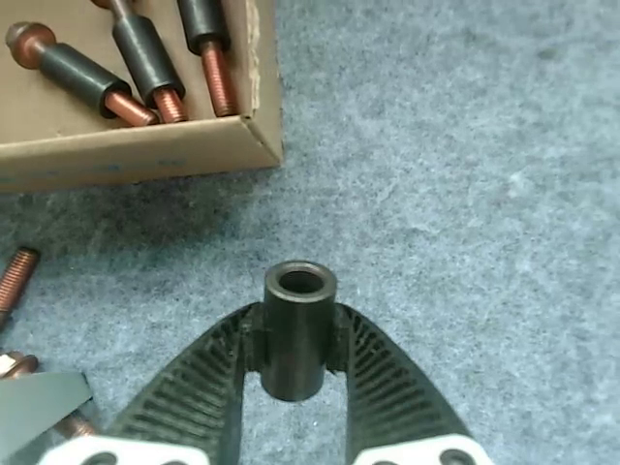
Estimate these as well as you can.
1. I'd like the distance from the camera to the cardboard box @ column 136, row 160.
About 16 cm
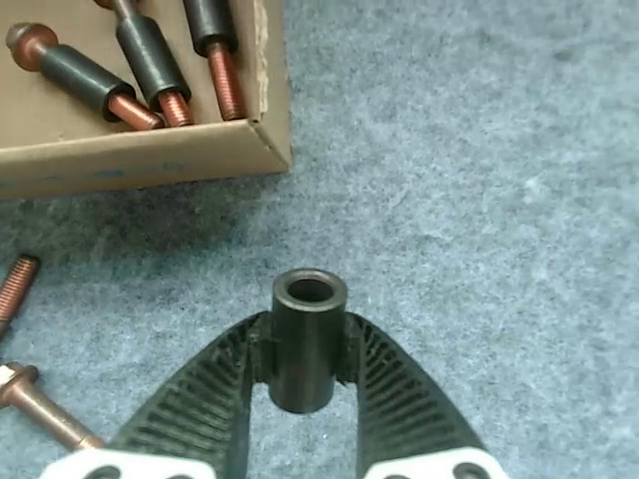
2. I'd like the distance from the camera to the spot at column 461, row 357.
About 17 cm
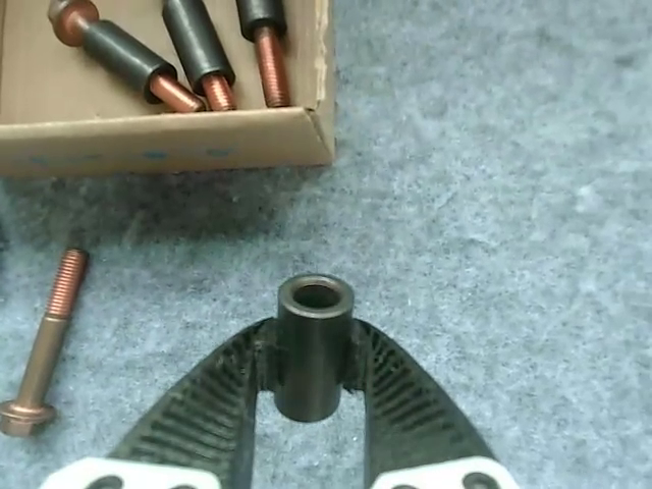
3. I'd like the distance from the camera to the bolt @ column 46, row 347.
About 18 cm
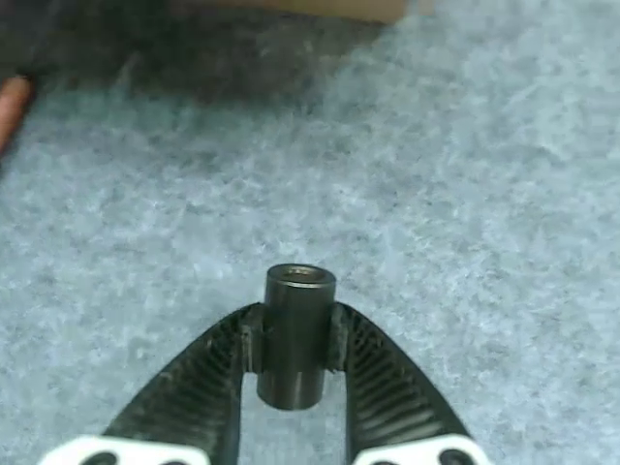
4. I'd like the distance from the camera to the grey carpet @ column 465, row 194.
About 14 cm
